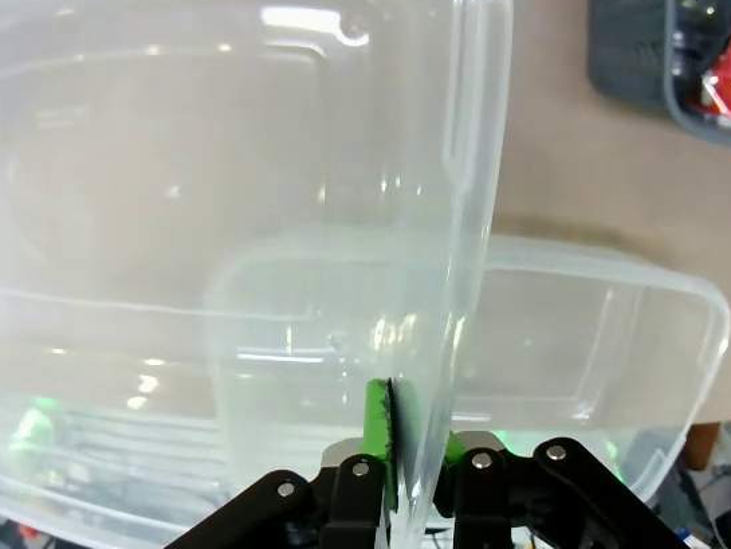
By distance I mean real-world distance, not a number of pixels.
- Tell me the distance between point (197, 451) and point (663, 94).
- 41.8 cm
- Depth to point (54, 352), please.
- 36.7 cm
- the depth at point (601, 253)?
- 33.7 cm
